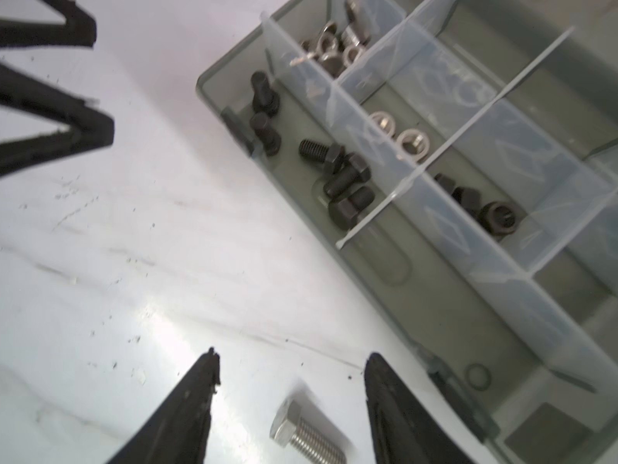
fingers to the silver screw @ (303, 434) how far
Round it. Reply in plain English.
That's about 10 centimeters.

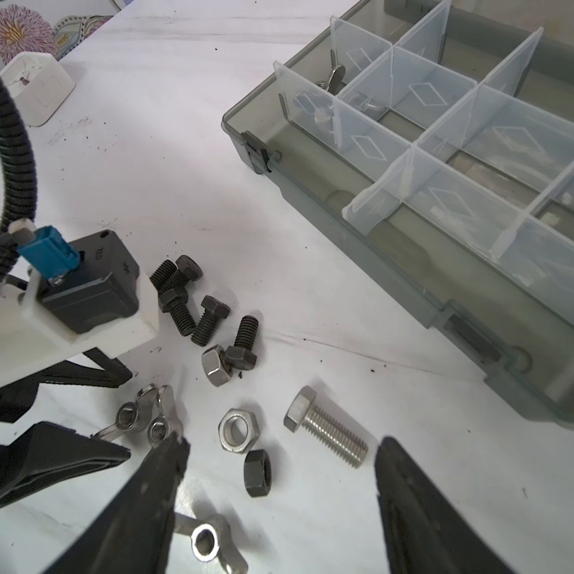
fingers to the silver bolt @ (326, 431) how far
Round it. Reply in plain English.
That's about 11 centimeters.

